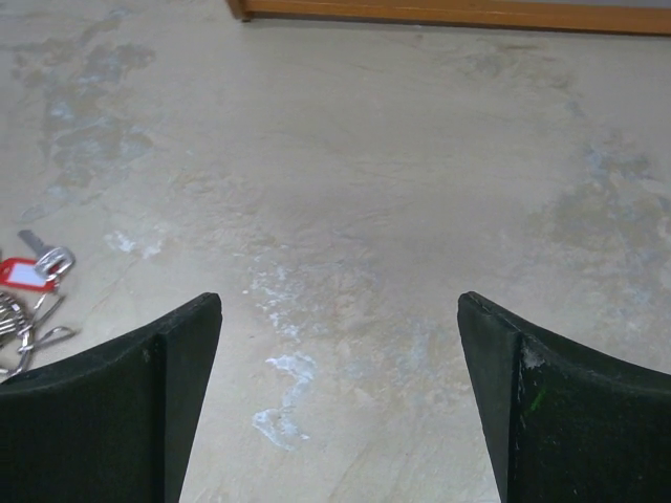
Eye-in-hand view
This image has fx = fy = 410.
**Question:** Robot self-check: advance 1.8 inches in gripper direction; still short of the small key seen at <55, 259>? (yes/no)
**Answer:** Yes

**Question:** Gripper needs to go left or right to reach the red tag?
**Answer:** Should be left.

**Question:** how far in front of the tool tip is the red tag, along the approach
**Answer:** The red tag: 3.9 inches.

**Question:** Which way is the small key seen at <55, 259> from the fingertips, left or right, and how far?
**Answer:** It comes to 8.4 inches left.

